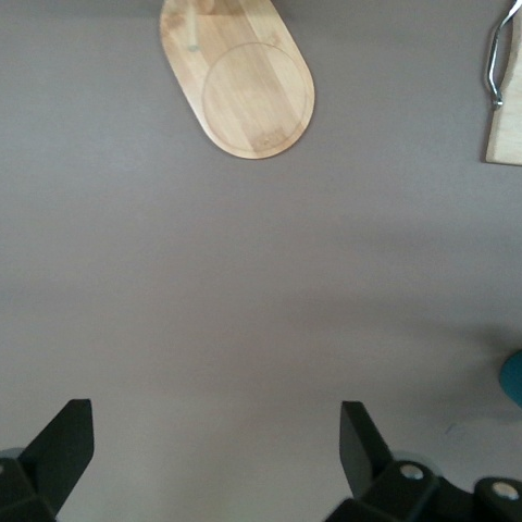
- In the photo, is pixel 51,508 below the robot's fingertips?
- Yes
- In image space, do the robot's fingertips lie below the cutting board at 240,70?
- Yes
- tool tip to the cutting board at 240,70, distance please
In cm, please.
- About 42.8 centimetres
